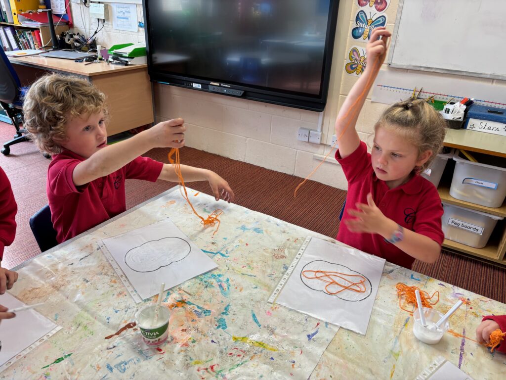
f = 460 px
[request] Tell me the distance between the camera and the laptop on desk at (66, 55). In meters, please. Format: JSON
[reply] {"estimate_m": 2.80}
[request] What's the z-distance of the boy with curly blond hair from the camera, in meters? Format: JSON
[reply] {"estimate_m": 1.18}
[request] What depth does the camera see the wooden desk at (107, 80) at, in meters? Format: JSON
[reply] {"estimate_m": 2.53}
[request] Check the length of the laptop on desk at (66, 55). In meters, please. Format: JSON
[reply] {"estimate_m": 0.33}
